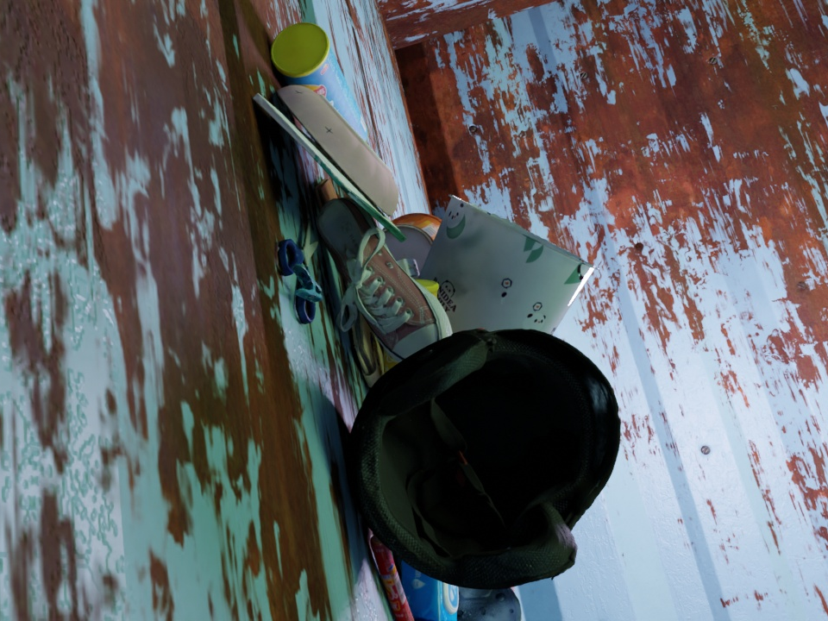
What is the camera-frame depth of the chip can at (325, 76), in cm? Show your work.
Edge pixels: (314, 23), (364, 140)
True span across the view ~ 16.3 cm
Span in the image = sqrt((364 - 314)**2 + (140 - 23)**2) = 127 px
Focal length ~ 790 px
Depth = focal length * true span / span in the image = 790 * 16.3 / 127 = 101.4 cm
